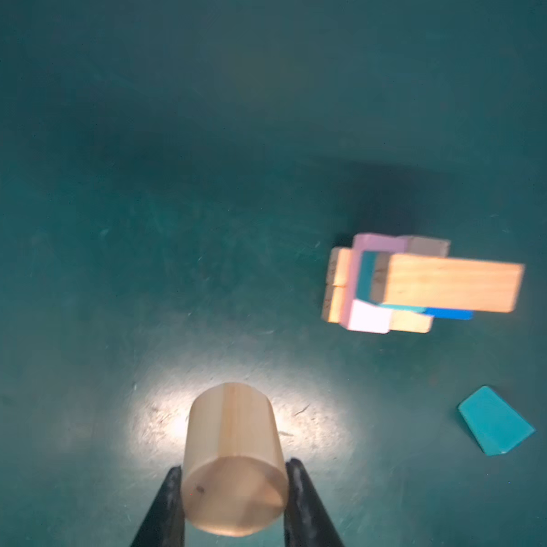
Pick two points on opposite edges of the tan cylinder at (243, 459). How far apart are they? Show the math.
Actual size ≈ 2.8 cm
Endpoints: (184, 459), (283, 459)
Size in pixels = 283 − 184 = 99 px
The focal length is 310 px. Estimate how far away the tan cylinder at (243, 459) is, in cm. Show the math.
Distance from the camera = focal length × actual size / size in pixels = 310 × 2.8 / 99 = 8.8 cm
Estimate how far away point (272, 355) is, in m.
0.238
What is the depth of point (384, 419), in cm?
25.8
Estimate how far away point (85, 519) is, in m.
0.248
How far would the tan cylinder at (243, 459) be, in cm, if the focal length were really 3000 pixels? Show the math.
Distance from the camera = focal length × actual size / size in pixels = 3000 × 2.8 / 99 = 84.8 cm
